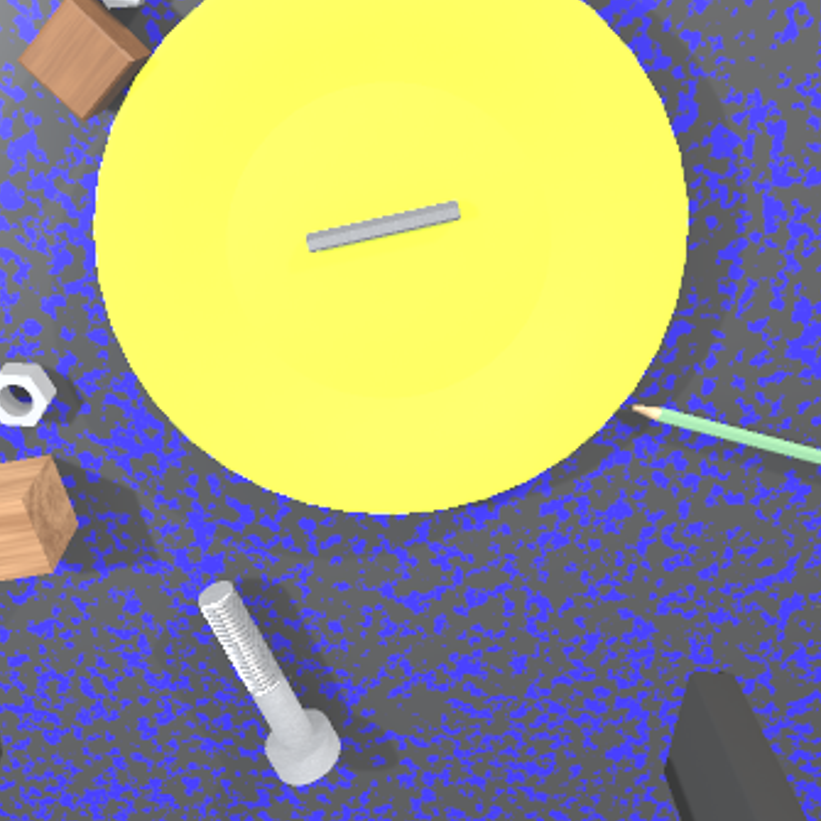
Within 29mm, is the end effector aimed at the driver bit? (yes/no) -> Yes
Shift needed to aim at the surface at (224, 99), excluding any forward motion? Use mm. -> The offset is 50mm to the left and 43mm up.
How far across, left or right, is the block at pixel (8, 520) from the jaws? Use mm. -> That's 156mm to the left.
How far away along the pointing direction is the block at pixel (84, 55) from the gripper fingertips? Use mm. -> Something like 259mm.
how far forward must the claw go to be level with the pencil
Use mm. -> Roughly 275mm ahead of the tips.
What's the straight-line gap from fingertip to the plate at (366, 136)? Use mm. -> 285mm in a straight line.
